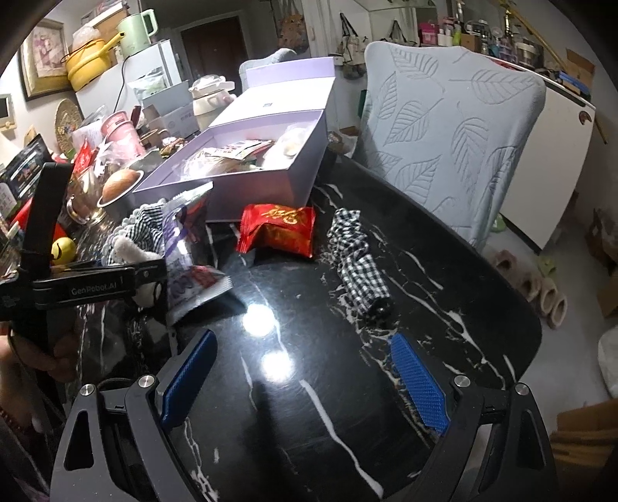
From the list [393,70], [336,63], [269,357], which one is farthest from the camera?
[336,63]

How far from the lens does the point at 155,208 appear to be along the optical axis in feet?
0.66

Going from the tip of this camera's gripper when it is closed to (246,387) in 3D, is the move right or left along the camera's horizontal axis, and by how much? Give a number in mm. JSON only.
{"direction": "left", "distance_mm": 38}

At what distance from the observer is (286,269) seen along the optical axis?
195 millimetres

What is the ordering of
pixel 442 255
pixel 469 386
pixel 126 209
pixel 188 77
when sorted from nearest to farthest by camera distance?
pixel 469 386 < pixel 442 255 < pixel 126 209 < pixel 188 77

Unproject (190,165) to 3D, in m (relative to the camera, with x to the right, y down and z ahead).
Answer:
(-0.176, -0.151, 0.315)

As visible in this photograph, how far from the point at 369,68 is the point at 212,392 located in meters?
0.69

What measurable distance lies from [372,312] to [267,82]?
59.3 cm

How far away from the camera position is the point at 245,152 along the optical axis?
299 mm

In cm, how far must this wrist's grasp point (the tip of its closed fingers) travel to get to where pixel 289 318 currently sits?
3.8

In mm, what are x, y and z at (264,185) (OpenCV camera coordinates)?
(-36, -70, 206)

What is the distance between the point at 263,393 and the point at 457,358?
0.13 metres

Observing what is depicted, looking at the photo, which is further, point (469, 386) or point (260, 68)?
point (260, 68)

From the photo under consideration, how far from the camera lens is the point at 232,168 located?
307mm

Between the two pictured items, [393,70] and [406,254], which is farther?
[393,70]

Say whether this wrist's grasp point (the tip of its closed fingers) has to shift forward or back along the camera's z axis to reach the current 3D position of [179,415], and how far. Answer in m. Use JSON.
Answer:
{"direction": "back", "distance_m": 0.065}

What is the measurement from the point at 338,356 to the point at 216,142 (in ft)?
1.42

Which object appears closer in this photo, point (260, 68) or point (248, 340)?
point (248, 340)

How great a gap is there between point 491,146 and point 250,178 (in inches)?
15.89

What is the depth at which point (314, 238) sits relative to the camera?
214mm

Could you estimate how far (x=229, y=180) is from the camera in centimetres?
20.8

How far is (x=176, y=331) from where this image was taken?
0.554ft

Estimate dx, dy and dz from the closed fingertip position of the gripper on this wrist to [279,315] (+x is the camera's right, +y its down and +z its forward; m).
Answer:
(-0.019, 0.001, 0.039)

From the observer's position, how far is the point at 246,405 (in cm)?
12.7

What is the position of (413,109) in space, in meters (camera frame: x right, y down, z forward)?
(0.235, -0.333, 0.396)

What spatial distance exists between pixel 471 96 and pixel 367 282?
0.45 m

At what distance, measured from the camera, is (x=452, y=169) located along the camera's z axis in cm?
36.4
